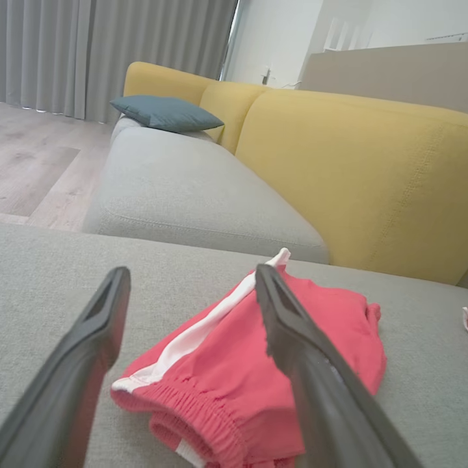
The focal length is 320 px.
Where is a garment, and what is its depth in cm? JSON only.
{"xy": [206, 381], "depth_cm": 19.3}
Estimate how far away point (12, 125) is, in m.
2.49
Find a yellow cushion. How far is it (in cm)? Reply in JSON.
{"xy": [394, 171], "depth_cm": 65.3}
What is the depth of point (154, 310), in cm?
31.9
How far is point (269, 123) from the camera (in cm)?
129.2
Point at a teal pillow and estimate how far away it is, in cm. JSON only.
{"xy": [168, 114], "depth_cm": 162.5}
